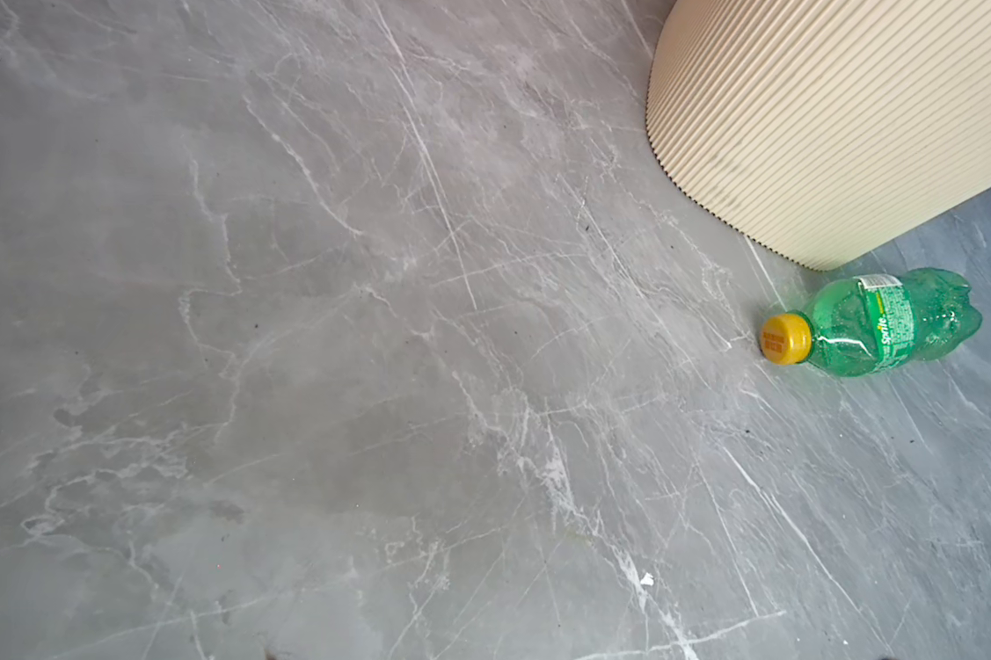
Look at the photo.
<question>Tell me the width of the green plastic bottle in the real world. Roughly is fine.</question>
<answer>58 mm</answer>
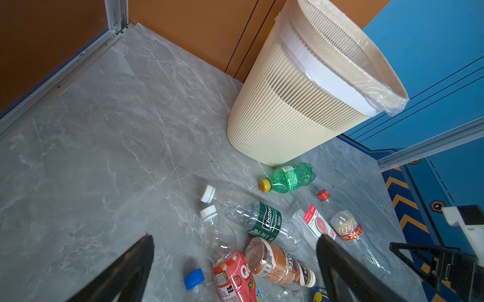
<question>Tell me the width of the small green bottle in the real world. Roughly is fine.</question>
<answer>58 mm</answer>
